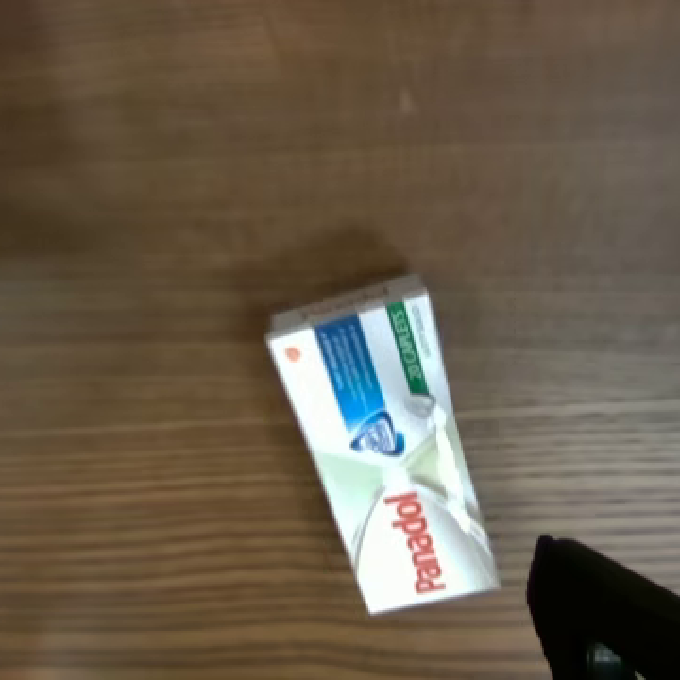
Work out how far left or right the box @ 357,356 is from the claw. Measure in centimetres.
3.1 centimeters right
Along the tool's pointing axis, how far past the tip is the box @ 357,356, in centimetres?
around 9.9 centimeters
